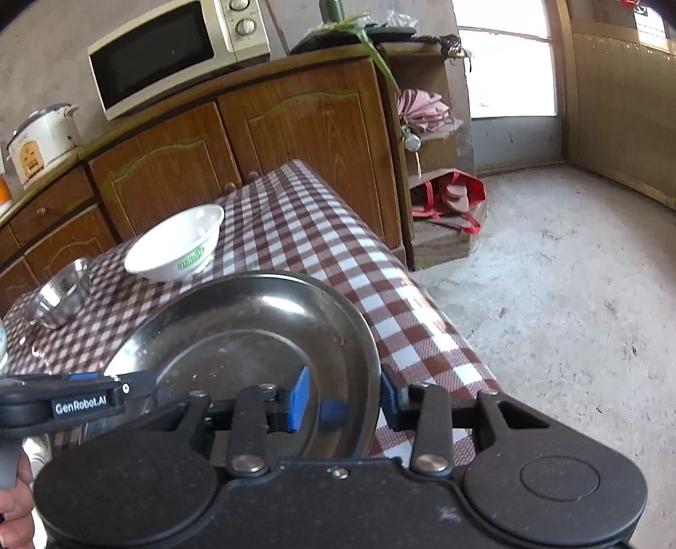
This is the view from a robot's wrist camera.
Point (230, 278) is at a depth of 20.7 centimeters.
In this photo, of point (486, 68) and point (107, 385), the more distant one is point (486, 68).
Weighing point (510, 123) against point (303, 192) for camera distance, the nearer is point (303, 192).
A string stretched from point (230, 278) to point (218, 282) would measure 0.9 centimeters.
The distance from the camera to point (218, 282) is 20.7 centimeters.
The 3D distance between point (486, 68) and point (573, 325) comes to 139.0 centimeters.
